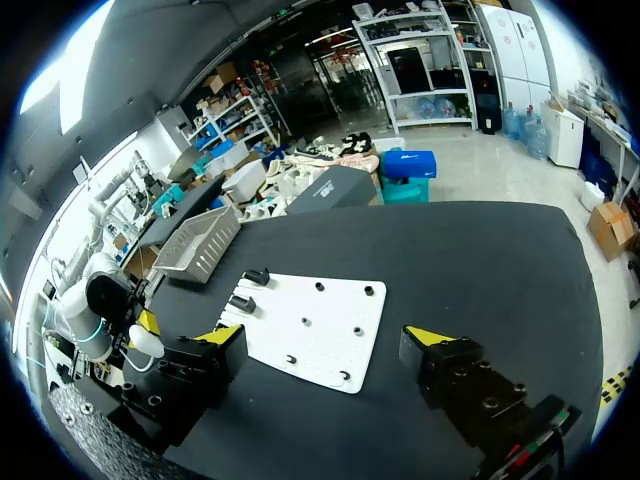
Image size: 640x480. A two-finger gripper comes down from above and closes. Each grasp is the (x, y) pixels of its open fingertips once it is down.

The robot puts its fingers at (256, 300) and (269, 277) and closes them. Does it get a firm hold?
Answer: No

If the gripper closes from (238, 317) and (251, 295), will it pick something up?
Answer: Yes

